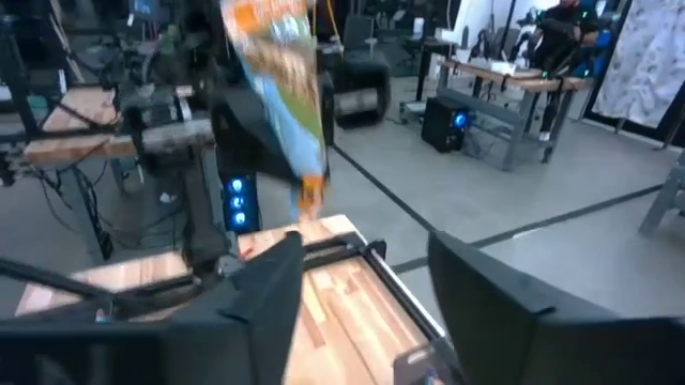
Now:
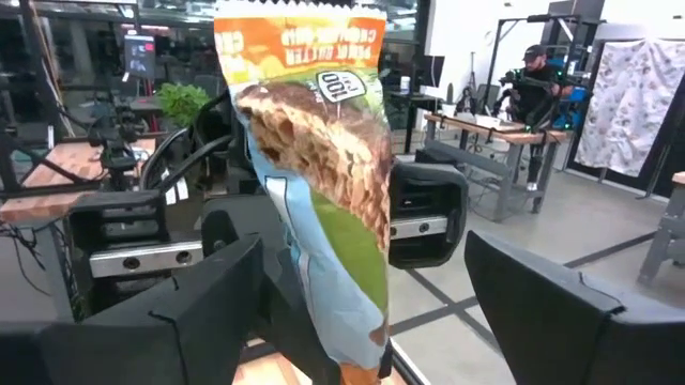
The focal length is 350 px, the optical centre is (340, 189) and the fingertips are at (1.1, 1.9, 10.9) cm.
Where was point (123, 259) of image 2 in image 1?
[163, 139]
